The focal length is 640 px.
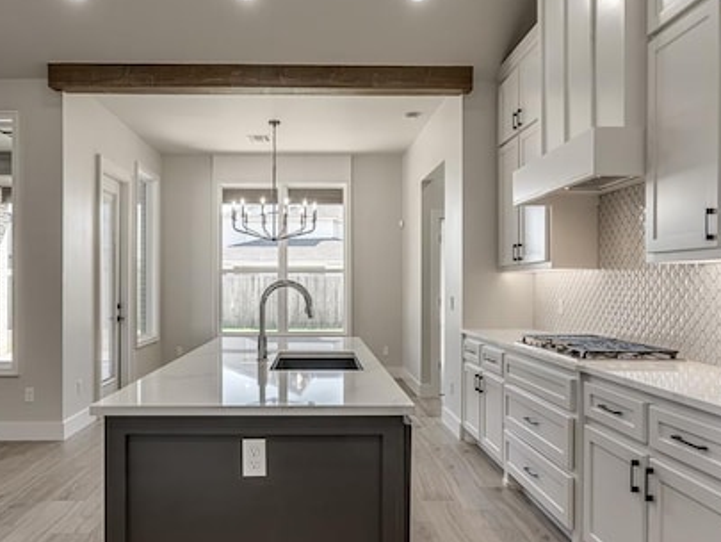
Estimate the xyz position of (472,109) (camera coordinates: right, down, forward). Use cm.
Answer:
(89, -128, 516)

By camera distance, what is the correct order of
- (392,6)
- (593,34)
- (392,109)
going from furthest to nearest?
(392,109)
(392,6)
(593,34)

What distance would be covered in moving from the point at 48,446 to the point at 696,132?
4.83 metres

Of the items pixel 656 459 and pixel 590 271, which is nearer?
pixel 656 459

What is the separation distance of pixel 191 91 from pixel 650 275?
12.0 ft

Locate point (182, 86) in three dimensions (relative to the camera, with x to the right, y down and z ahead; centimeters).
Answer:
(-140, -144, 504)

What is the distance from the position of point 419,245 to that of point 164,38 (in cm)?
359

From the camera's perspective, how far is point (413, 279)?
7.57 meters

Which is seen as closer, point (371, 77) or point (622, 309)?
point (622, 309)

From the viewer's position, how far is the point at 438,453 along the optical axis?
477cm

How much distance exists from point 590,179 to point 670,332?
0.89 m

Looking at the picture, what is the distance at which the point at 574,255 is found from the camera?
13.0 feet

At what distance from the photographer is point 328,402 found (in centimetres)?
200

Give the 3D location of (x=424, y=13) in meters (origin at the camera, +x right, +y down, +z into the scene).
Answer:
(0.45, -1.81, 4.59)

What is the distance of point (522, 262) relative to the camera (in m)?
4.46

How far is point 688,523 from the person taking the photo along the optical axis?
82.4 inches

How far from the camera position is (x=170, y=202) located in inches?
324

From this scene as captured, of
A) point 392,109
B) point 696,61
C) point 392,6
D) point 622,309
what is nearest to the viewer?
point 696,61

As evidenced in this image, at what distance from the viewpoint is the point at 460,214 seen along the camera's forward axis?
205 inches

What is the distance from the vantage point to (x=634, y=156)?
2.82 metres

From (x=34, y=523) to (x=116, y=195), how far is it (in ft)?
13.2

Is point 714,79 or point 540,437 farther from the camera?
point 540,437

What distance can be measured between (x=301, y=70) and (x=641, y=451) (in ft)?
12.3
